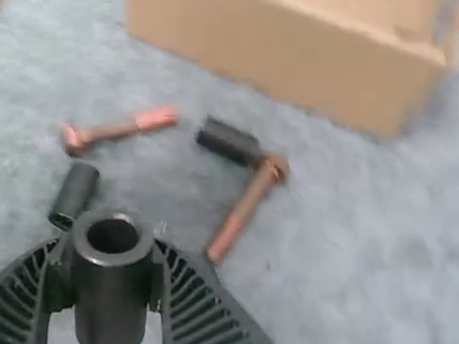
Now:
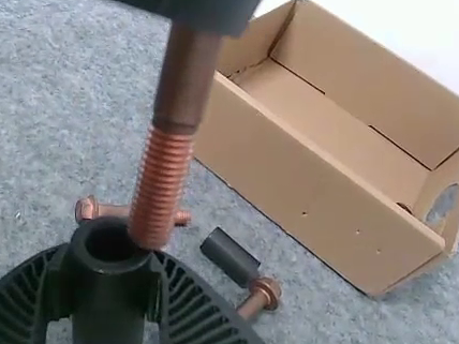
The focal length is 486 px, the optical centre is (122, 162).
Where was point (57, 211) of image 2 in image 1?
[44, 147]
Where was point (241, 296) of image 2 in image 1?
[248, 174]
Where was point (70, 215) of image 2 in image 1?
[57, 147]
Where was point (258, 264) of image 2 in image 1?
[258, 141]
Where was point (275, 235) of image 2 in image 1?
[270, 106]
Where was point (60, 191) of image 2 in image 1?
[42, 127]
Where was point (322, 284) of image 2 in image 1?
[332, 141]
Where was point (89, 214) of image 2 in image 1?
[73, 141]
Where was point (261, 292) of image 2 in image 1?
[266, 169]
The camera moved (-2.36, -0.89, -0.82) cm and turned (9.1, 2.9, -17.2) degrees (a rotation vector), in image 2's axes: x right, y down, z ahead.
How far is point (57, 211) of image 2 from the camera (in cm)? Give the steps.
Match in image 1: (44, 147)
Lens distortion: small
With the camera's turn undone = (44, 147) rotated by (-9.1, -2.9, 17.2) degrees = (15, 197)
Parallax in x = 15 - 57 = -42 px
Pixels from centre = 15 - 122 = -107 px
Depth = (focal length * move right - pixels from centre * move ahead) / parallax = (486 * (-2.36) - (-107) * (-0.82)) / (-42) = (-1146.96 - 87.74) / (-42) = -1234.7 / (-42) = 29.4 cm
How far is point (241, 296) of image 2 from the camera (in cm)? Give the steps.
Match in image 1: (248, 174)
Lens distortion: small
With the camera's turn undone = (248, 174) rotated by (-9.1, -2.9, 17.2) degrees = (204, 284)
Parallax in x = 204 - 241 = -37 px
Pixels from centre = 204 - 122 = 82 px
Depth = (focal length * move right - pixels from centre * move ahead) / parallax = (486 * (-2.36) - 82 * (-0.82)) / (-37) = (-1146.96 - (-67.24)) / (-37) = -1079.72 / (-37) = 29.2 cm
